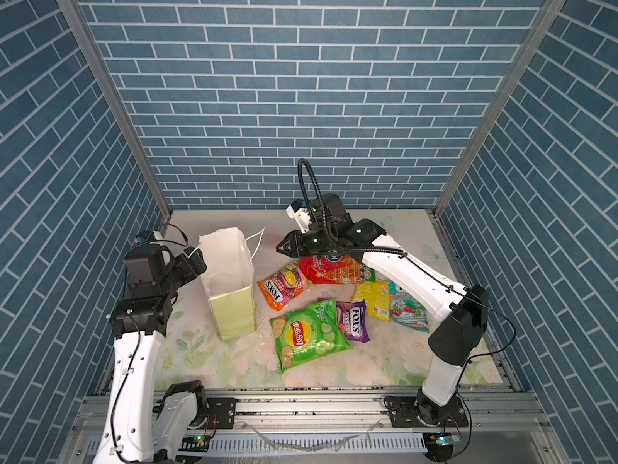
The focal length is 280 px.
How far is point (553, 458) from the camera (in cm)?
70.2
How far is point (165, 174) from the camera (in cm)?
111.6
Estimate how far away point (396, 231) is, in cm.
117.6
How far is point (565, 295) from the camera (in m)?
0.690
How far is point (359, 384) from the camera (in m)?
0.809
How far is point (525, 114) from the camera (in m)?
0.810
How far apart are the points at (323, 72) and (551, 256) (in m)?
0.787
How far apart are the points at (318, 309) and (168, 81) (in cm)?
82.6
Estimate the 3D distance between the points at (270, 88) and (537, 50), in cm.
74.2
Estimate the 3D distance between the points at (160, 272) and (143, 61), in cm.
65.5
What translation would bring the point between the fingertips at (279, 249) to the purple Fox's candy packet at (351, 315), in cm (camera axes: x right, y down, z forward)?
21.8, 21.0, 10.7
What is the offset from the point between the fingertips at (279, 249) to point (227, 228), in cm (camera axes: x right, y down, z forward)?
-15.2, -5.9, 4.9
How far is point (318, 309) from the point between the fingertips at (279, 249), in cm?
23.6
